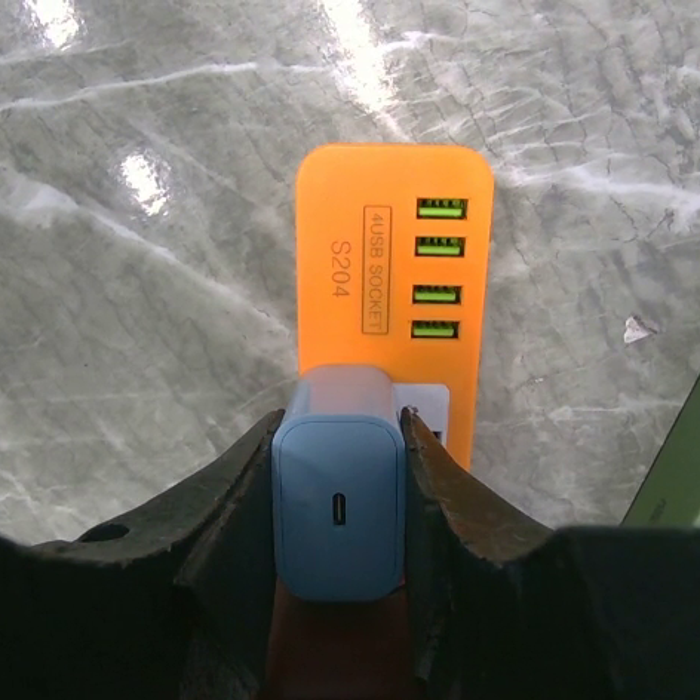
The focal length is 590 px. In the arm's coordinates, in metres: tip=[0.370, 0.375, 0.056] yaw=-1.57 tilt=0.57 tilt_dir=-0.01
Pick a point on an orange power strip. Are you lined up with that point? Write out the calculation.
Orange power strip: at (392, 218)
Where the gripper would land: (341, 425)
Offset right in the picture ≈ 0.013 m
Offset up in the picture ≈ 0.051 m
Picture right, in the arm's axes = (cos(yaw), sin(yaw)) = (cos(-1.57), sin(-1.57)) = (0.001, -1.000)
Picture up, in the arm's axes = (-sin(yaw), cos(yaw)) = (1.000, 0.001)
Move = offset right × picture right + offset up × picture up = 0.013 × (0.001, -1.000) + 0.051 × (1.000, 0.001) = (0.051, -0.013) m
Target = tip + move = (0.370, 0.375) + (0.051, -0.013) = (0.421, 0.362) m
Length of the move = √(0.051² + (-0.013)²) = 0.053 m
Lined up (within 0.02 m)? 0.053 ≥ 0.02, so no
